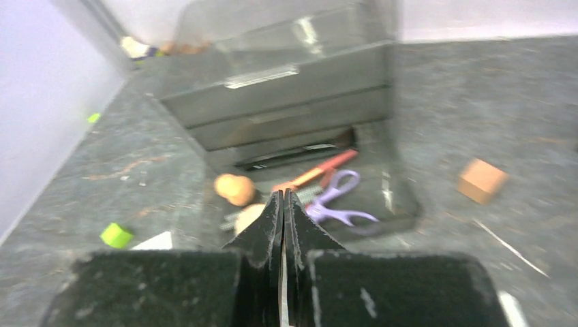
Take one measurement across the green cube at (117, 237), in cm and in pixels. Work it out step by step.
Physical size ~ 3.5 cm
Opposite edges: (106, 228), (125, 244)
Size in the image = sqrt((125 - 106)**2 + (244 - 228)**2) = 25 px
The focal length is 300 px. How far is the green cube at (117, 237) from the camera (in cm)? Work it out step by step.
Depth = focal length * physical size / size in the image = 300 * 3.5 / 25 = 42.0 cm
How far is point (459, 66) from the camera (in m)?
0.420
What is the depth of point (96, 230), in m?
0.455
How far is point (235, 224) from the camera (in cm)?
37.6
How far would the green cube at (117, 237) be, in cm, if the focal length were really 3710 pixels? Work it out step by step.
Depth = focal length * physical size / size in the image = 3710 * 3.5 / 25 = 519.4 cm
